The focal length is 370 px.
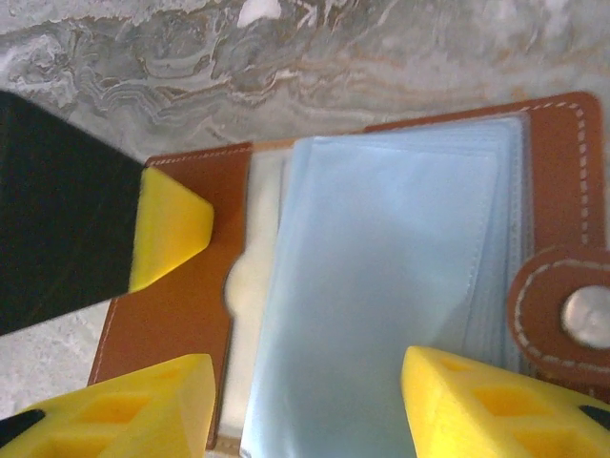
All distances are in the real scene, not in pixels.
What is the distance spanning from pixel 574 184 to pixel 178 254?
0.364 ft

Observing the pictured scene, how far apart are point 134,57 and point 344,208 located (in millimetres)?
147

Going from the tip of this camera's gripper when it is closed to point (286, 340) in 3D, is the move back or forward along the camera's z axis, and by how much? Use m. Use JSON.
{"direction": "forward", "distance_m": 0.020}

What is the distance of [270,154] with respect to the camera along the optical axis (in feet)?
0.446

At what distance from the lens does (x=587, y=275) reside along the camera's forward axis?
0.258 feet

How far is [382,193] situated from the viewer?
0.349 feet

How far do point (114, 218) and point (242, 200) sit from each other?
4.8 centimetres

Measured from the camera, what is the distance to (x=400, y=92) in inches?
4.57

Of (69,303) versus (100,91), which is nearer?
(69,303)

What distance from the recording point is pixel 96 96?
0.644ft

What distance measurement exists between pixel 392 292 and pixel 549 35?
0.265ft

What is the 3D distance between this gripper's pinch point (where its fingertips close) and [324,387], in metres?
0.015

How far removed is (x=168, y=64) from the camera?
0.172 meters

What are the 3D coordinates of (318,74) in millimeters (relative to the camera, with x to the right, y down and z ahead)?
(4, -55, 132)

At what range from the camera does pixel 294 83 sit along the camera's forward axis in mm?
136

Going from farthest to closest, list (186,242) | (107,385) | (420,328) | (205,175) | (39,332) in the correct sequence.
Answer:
1. (39,332)
2. (205,175)
3. (186,242)
4. (420,328)
5. (107,385)

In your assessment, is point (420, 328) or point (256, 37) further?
point (256, 37)

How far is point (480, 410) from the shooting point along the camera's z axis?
0.063 meters

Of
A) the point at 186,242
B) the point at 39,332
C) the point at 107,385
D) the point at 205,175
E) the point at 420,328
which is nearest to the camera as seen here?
the point at 107,385

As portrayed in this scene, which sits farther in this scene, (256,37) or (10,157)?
(256,37)

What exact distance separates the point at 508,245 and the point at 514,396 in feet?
0.114

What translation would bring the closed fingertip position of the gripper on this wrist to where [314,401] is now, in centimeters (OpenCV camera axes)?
(0.1, 1.3, 1.2)

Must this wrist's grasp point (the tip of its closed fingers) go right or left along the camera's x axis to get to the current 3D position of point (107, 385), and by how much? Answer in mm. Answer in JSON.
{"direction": "left", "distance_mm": 41}

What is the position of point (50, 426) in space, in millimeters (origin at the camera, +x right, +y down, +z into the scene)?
(-42, 33, 61)

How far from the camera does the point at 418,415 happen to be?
0.086 m

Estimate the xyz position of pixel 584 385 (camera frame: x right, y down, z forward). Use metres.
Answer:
(0.059, 0.033, 0.079)

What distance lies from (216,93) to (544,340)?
14.1 centimetres
